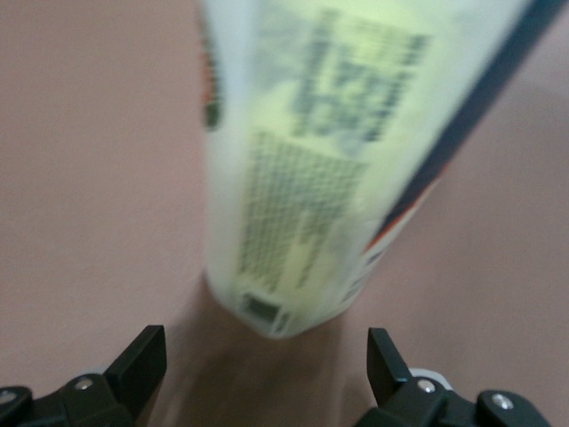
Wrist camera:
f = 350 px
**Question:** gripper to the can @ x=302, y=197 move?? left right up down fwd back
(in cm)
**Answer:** right by 1, up by 7 and back by 7

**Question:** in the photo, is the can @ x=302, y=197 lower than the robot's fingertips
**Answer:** no

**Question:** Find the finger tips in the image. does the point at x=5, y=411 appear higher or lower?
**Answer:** lower

